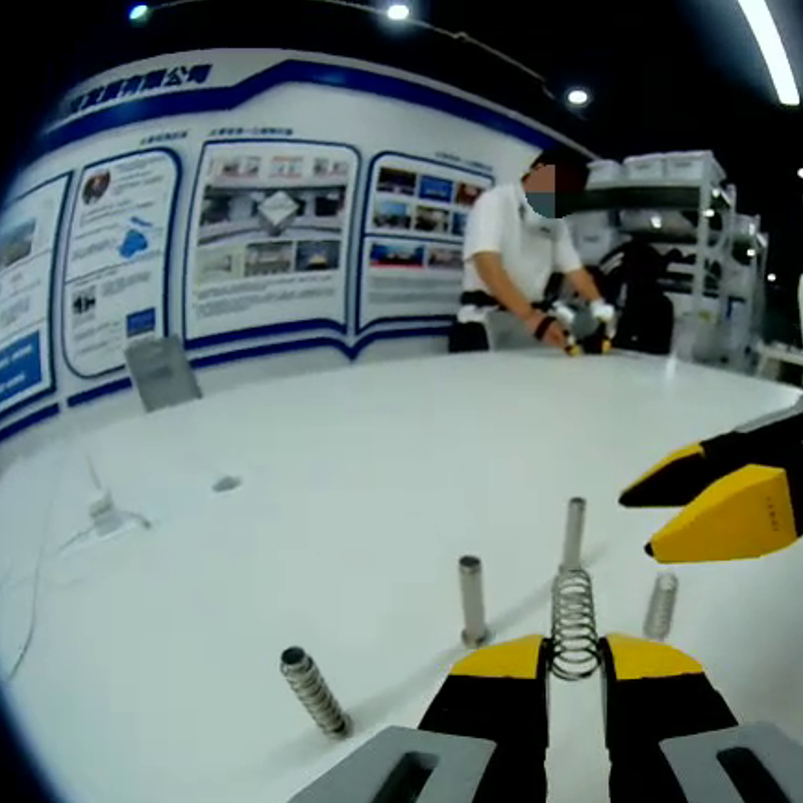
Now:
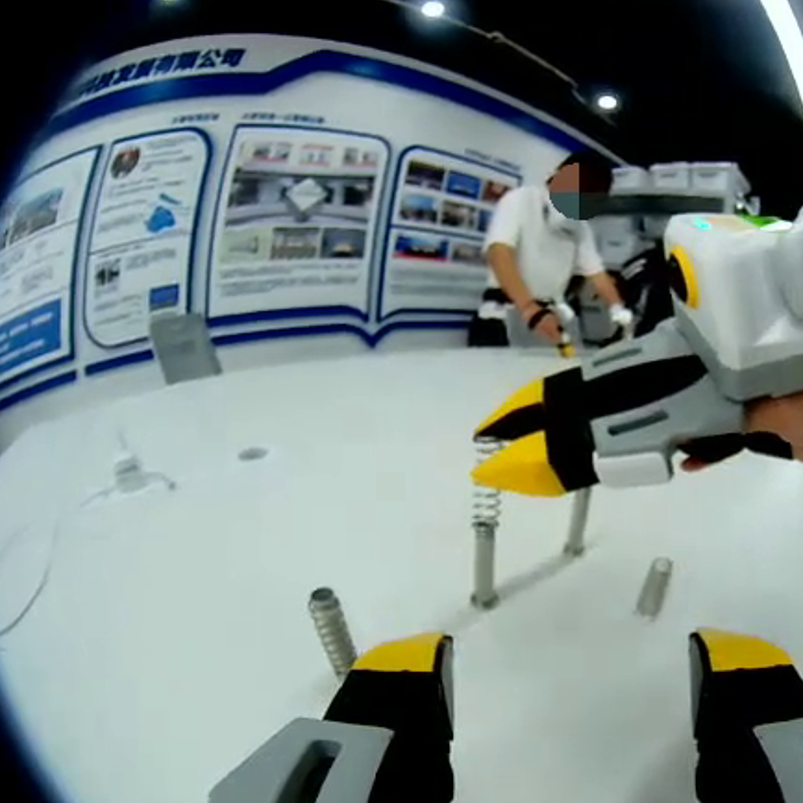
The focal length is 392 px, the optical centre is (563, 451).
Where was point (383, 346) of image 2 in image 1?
[363, 358]
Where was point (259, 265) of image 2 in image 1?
[234, 283]
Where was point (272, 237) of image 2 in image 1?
[246, 254]
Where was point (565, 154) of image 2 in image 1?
[536, 152]
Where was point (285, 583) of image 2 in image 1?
[265, 629]
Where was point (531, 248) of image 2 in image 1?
[513, 251]
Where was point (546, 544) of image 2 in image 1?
[538, 572]
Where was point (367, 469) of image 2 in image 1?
[345, 493]
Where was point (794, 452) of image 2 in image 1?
moved
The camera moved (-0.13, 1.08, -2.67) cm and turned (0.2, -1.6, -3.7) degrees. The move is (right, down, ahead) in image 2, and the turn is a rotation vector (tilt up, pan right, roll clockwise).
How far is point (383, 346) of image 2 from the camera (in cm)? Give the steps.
Match in image 1: (363, 358)
Lens distortion: too large to triangulate
Estimated depth ≈ 216.1 cm
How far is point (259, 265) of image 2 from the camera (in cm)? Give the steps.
Match in image 1: (234, 283)
Lens distortion: too large to triangulate
Estimated depth ≈ 136.4 cm
